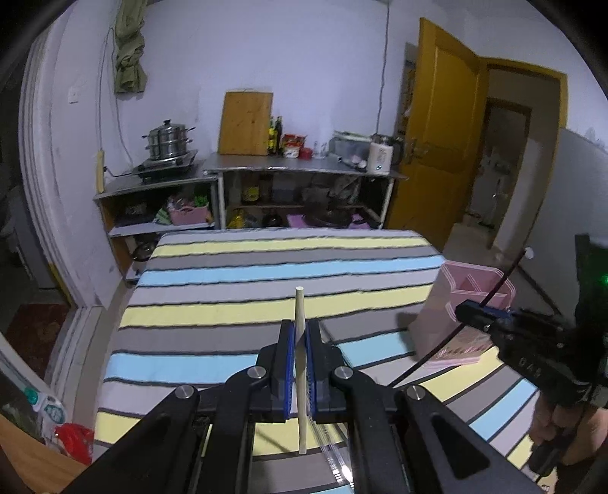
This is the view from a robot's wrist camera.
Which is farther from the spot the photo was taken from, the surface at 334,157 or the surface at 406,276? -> the surface at 334,157
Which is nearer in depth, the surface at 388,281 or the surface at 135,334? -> the surface at 135,334
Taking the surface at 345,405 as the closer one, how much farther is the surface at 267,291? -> 357 mm
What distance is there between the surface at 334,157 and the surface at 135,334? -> 1527 mm
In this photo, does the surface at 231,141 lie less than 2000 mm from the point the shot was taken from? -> yes
